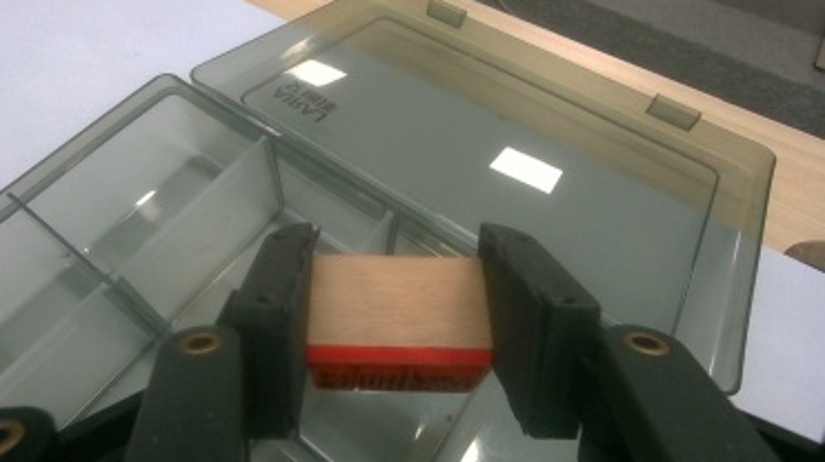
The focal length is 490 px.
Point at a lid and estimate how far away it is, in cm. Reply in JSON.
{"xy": [505, 152], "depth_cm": 20.4}
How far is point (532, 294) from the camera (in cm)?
7.1
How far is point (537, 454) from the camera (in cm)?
14.7
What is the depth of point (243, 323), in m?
0.068
